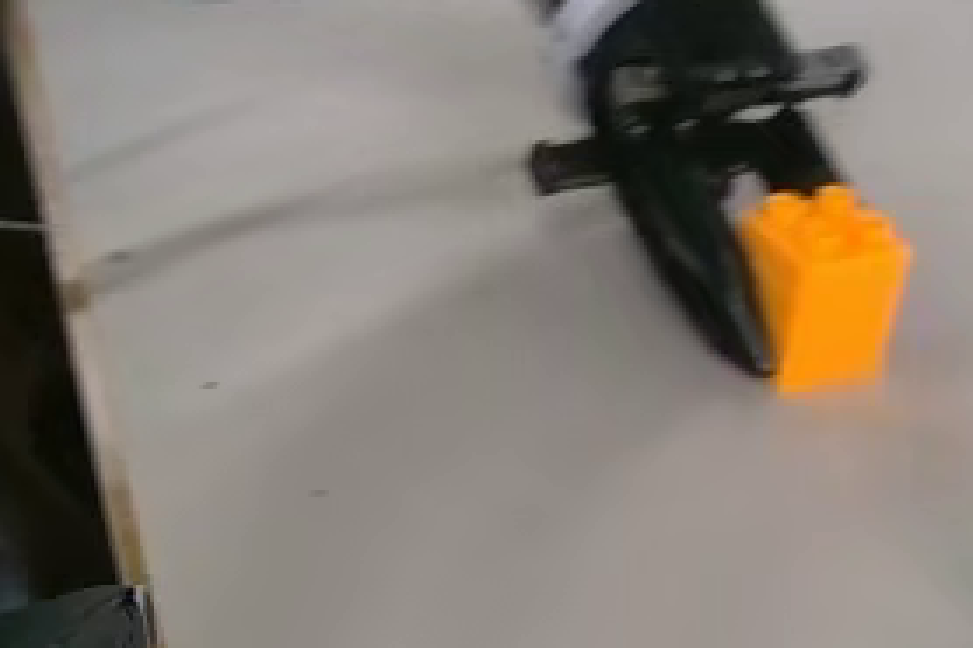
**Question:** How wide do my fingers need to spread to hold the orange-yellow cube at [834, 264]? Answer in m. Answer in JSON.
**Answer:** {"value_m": 0.037}

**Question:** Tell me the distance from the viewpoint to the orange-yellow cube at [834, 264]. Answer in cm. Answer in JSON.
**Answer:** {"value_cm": 33.6}

